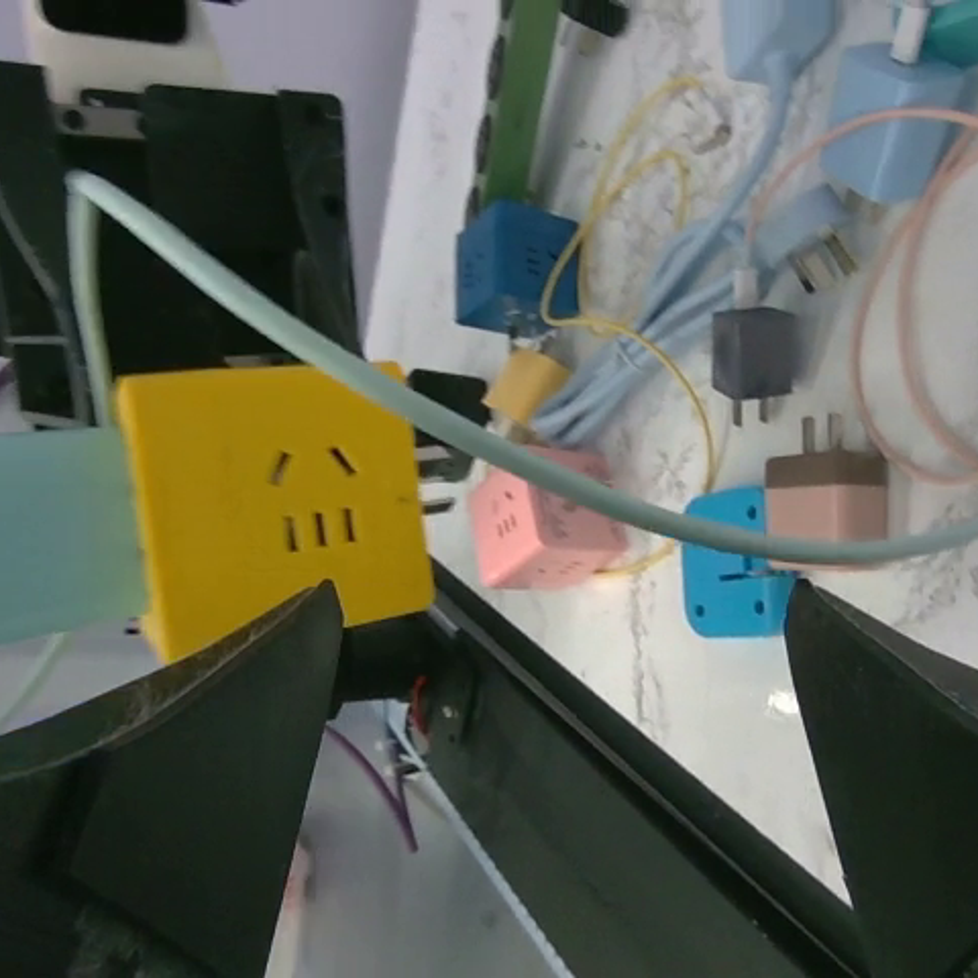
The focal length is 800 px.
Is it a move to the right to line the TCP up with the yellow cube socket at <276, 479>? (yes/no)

no

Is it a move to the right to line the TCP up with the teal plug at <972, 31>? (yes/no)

yes

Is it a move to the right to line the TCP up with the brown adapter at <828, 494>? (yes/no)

yes

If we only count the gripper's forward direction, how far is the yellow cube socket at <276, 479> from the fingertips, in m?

About 0.03 metres along the axis.

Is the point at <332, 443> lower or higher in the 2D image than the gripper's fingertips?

In the 2D image, the point at <332, 443> appears higher than the gripper's fingertips.

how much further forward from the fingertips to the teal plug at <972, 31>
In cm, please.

20 centimetres along the approach axis.

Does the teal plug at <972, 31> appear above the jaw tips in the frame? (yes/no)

Yes.

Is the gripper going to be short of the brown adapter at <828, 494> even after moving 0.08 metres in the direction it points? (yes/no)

yes

